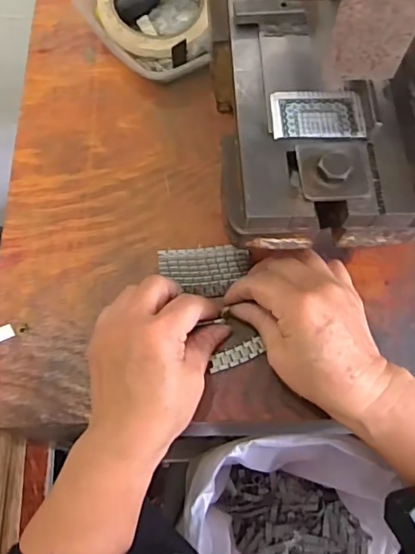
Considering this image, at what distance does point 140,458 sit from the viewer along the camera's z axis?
0.31m

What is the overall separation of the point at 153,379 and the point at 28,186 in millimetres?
204

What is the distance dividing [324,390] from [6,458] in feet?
1.05

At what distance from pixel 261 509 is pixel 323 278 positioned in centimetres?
73.3

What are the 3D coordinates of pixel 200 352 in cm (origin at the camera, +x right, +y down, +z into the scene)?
(-0.5, 5.0, 35.3)

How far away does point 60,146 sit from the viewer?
0.44 m

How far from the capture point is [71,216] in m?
0.42

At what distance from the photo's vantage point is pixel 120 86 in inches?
18.30

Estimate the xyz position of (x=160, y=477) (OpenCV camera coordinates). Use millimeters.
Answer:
(-91, 380, 1019)

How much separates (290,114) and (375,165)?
2.42 inches

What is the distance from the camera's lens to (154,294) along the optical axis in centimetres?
35.0

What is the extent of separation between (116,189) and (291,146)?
0.16 meters

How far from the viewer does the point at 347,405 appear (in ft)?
1.05

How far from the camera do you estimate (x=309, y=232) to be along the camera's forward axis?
1.094ft

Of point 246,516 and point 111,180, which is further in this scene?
point 246,516

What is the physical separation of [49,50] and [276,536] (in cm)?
83.9

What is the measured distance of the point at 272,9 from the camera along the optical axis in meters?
0.35

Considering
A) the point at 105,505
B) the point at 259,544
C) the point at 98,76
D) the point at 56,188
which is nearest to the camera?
the point at 105,505

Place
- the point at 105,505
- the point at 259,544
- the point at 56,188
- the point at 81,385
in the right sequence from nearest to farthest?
1. the point at 105,505
2. the point at 81,385
3. the point at 56,188
4. the point at 259,544

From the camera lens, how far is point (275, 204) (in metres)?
0.31

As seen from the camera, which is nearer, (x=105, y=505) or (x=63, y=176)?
(x=105, y=505)

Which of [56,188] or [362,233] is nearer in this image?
[362,233]

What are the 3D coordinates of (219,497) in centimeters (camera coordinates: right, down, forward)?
(2.0, 38.2, 93.6)
